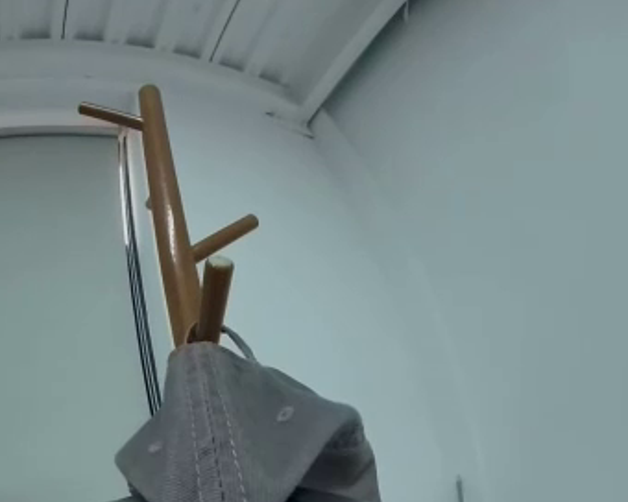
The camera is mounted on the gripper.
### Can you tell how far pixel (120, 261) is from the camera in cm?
77.1 cm

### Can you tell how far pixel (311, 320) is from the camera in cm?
82.6 cm

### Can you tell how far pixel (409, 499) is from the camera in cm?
67.4 cm

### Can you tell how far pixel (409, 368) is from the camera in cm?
100.2 cm

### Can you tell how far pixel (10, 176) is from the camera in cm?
67.2 cm

